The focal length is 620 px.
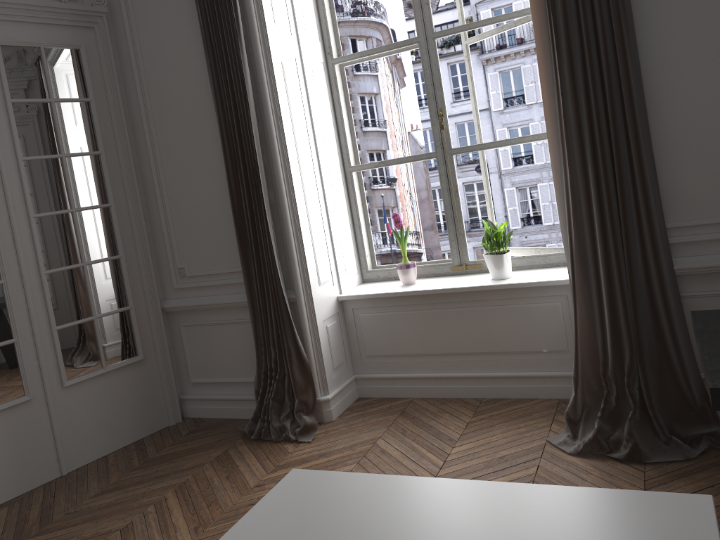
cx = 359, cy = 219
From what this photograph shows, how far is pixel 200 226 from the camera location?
13.2 feet

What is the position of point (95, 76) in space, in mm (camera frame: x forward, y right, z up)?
(3935, -1672, 907)

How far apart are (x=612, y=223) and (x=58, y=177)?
3.09 metres

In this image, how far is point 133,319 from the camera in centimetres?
398

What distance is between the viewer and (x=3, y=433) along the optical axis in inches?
133

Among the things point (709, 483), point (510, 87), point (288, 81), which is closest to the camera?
point (709, 483)

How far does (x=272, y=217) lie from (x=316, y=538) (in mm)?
2689

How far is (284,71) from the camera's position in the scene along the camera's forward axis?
3.74 metres

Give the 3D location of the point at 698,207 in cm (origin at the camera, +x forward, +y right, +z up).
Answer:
(282, 154, 5)

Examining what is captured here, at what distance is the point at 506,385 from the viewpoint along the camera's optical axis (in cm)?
365

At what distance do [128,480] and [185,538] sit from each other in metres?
0.85

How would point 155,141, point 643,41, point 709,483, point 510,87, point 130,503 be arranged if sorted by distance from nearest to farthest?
point 709,483 < point 643,41 < point 130,503 < point 155,141 < point 510,87

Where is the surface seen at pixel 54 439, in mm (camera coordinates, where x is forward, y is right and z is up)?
(3575, -1757, -1267)

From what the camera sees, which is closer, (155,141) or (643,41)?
(643,41)

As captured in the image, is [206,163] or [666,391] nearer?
[666,391]

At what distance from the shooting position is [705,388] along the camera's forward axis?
9.24 feet

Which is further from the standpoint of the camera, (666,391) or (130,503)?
(130,503)

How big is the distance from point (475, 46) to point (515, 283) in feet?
12.6

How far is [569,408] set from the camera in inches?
118

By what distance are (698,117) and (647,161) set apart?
0.29 m

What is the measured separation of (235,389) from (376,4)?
4.58 m

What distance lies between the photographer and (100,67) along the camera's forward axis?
3961mm

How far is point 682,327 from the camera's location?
9.29 ft
